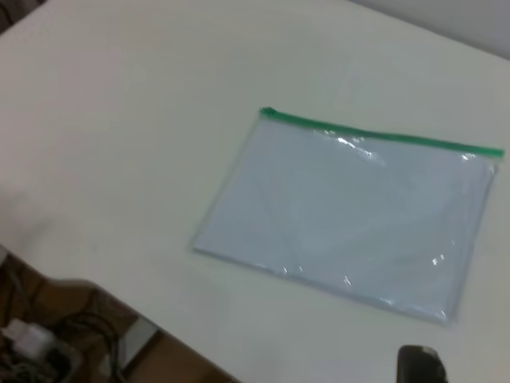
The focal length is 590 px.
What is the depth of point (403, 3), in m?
0.855
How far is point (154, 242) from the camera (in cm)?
69.6
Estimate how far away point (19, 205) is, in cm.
74.1
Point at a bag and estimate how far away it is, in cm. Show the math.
Position in the image: (349, 215)
Endpoints: (233, 167), (475, 238)
Size in pixels = sqrt((475 - 233)^2 + (238 - 167)^2) = 252 px
Real size: about 30.6 cm
Depth = focal length * real size / size in pixels = 590 * 30.6 / 252 = 71.6 cm
